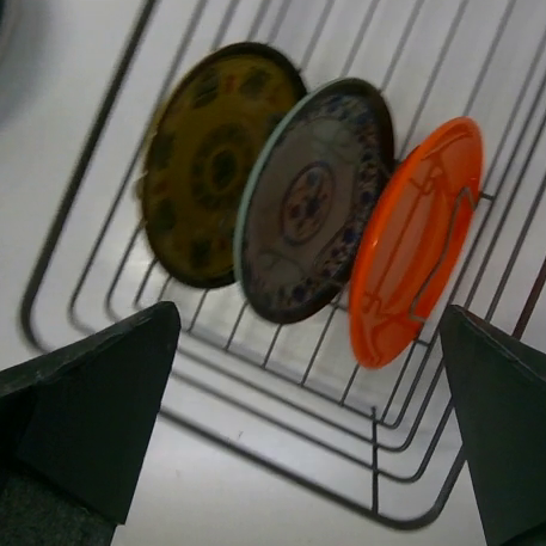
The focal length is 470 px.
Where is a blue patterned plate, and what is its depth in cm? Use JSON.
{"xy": [324, 166], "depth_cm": 27.7}
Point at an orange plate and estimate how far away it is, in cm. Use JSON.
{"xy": [402, 250], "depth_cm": 24.7}
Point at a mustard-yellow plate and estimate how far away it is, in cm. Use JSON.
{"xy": [215, 122], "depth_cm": 26.4}
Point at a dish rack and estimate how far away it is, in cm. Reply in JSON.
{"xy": [526, 53], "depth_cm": 33.5}
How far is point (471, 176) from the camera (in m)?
0.272
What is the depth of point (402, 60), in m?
0.346
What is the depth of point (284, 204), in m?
0.261
